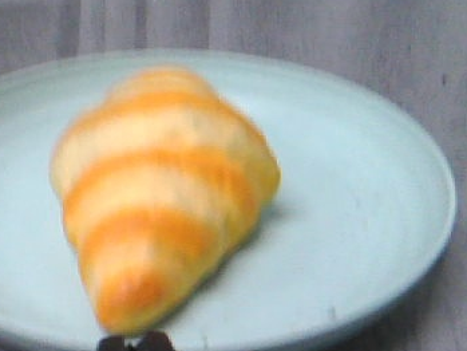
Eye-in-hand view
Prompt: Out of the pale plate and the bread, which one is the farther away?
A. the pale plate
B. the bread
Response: A

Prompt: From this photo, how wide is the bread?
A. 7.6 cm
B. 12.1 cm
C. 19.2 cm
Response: A

